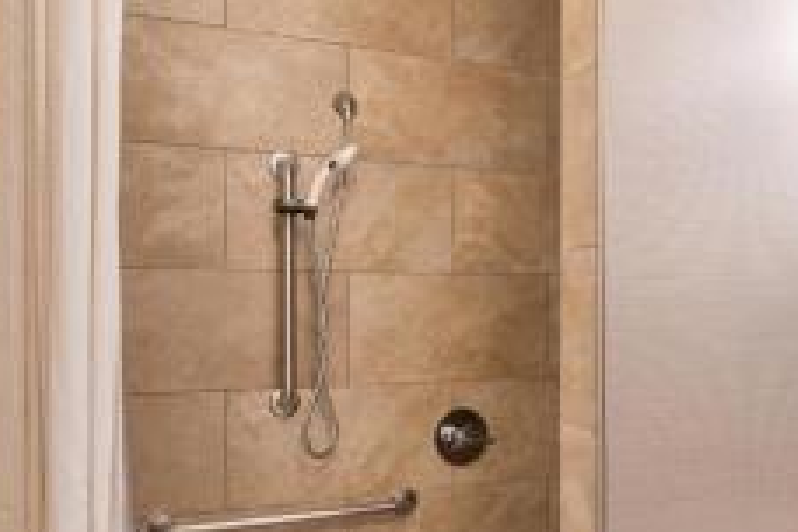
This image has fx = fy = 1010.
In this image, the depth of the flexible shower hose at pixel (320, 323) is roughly 1.972 meters.
